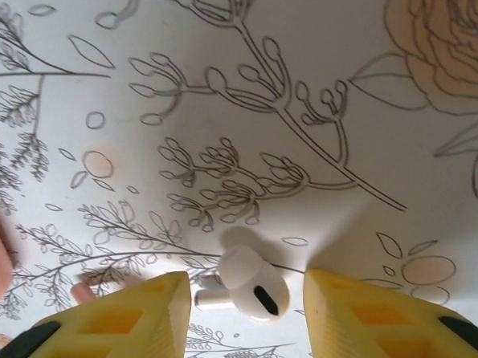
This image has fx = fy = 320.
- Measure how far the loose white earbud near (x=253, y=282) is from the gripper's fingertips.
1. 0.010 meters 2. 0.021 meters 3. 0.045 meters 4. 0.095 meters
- 1. 0.010 meters
